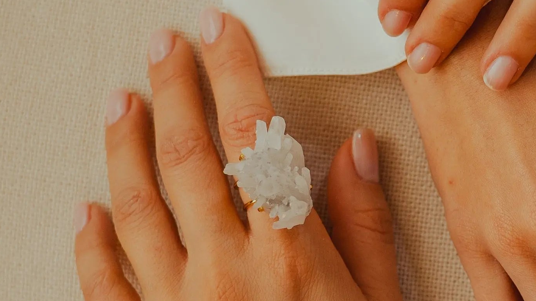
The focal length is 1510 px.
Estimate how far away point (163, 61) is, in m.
0.515
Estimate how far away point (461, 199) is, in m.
0.488
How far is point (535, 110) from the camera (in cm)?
47.2
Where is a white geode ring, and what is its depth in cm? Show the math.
Pixel: (274, 175)
Edge pixels: (259, 123), (289, 226)
Span in pixels = √((289 − 259)² + (226 − 123)²) = 107 px
True span ≈ 3.4 cm
Distance = focal length × true span / span in pixels = 1510 × 3.4 / 107 = 48.0 cm
